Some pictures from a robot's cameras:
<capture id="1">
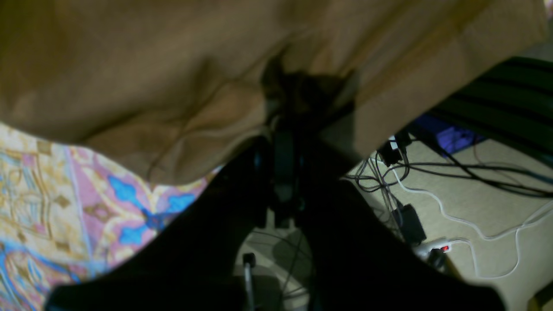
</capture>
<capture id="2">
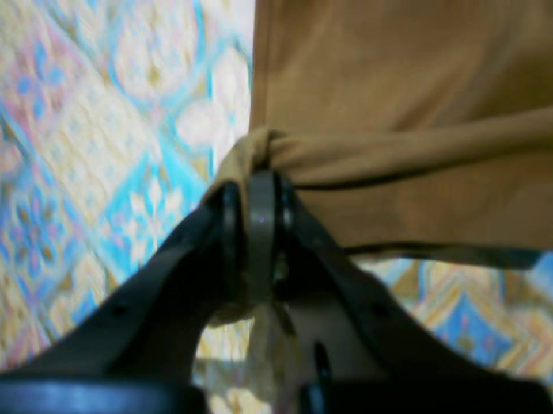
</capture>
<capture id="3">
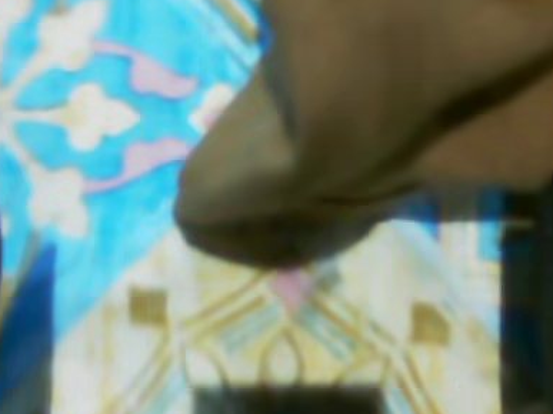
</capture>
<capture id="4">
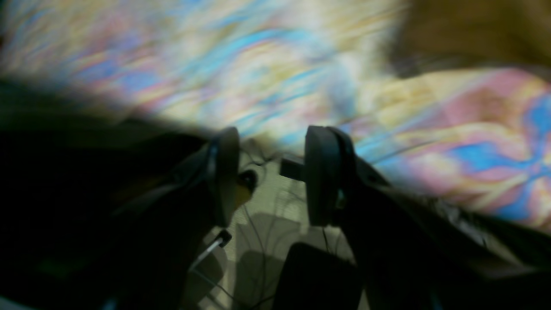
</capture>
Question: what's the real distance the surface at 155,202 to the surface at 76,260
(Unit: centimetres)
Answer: Around 2.2 centimeters, point to point.

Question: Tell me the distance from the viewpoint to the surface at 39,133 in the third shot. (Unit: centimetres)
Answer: Maybe 15.9 centimeters.

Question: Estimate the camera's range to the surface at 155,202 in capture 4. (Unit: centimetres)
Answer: I'd say 6.6 centimeters.

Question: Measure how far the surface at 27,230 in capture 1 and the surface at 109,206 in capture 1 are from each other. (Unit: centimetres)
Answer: Looks like 5.6 centimeters.

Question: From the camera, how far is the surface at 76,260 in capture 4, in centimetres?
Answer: I'd say 4.7 centimeters.

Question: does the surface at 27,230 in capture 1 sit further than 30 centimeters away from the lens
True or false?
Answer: false

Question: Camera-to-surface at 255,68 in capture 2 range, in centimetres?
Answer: Around 20.4 centimeters.

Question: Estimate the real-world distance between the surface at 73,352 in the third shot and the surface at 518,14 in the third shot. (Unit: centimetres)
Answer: Around 10.0 centimeters.

